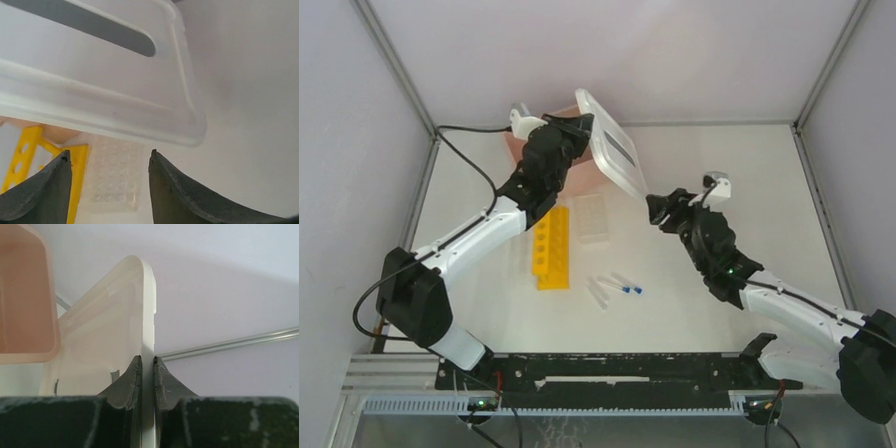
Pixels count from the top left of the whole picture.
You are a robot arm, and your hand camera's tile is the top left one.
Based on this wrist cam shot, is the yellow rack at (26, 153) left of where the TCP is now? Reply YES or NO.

YES.

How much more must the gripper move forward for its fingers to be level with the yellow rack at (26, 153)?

146 mm.

